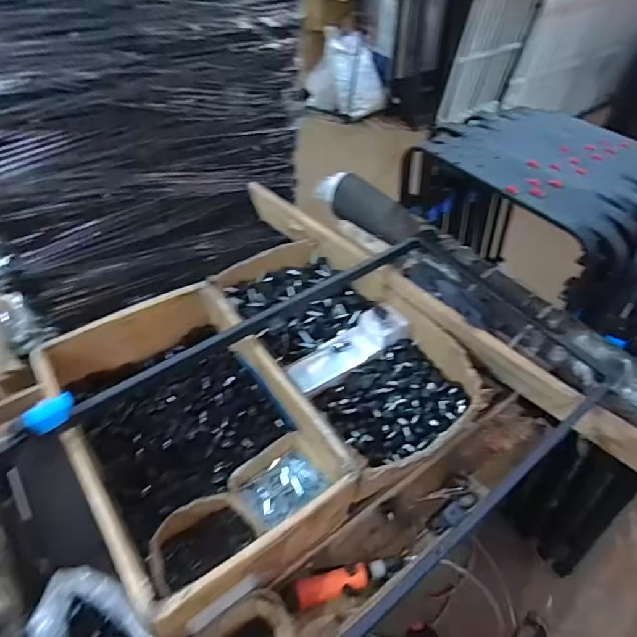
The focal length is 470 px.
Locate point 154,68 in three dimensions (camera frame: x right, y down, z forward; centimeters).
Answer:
(-44.1, -67.3, 126.4)

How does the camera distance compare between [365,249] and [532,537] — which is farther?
[532,537]

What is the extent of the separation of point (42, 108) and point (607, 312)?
1.397m

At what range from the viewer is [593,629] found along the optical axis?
4.515ft

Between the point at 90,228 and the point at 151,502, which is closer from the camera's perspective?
the point at 151,502

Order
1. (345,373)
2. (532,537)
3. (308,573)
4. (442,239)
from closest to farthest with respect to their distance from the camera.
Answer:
(308,573)
(345,373)
(442,239)
(532,537)

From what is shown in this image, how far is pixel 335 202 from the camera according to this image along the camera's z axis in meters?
1.294

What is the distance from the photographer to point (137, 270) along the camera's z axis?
1631mm

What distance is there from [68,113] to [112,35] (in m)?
0.226

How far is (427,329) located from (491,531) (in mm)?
855

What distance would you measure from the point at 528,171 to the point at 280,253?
0.575m

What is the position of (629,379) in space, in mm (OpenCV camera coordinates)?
(576, 114, 864)

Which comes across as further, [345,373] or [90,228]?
[90,228]

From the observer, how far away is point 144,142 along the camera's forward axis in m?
1.372

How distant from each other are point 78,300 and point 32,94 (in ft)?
2.156

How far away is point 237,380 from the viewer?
0.948m

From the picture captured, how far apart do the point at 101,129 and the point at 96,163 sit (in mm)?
100

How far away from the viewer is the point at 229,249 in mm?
1759

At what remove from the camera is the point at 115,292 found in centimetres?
163.4

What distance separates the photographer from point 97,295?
1608 millimetres

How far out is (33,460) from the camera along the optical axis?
0.855 metres

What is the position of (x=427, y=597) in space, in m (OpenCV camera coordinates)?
(0.298, 0.763, 1.282)

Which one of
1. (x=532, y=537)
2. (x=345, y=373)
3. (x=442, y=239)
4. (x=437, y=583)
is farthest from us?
(x=532, y=537)
